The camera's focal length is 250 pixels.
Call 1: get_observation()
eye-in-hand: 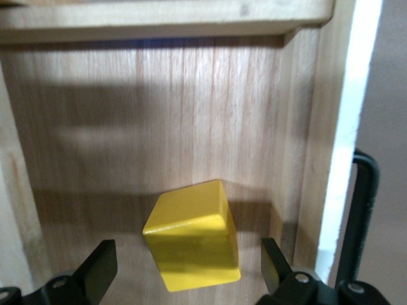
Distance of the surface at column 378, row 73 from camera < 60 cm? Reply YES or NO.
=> YES
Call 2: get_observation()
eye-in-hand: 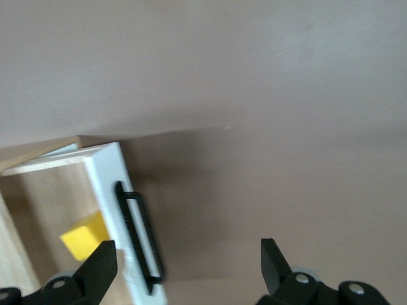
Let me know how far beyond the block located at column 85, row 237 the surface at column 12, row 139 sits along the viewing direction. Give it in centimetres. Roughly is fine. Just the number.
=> 16
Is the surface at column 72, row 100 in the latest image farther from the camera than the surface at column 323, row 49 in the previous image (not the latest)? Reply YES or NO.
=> YES
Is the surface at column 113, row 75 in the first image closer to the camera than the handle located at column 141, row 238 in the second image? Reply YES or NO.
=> YES
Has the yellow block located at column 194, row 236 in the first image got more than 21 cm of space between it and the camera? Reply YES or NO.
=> NO
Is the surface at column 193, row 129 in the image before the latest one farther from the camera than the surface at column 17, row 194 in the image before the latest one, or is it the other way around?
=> surface at column 193, row 129 in the image before the latest one
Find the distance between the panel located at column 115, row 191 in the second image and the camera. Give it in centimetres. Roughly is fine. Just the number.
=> 36
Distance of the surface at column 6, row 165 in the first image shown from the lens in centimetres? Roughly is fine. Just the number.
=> 10
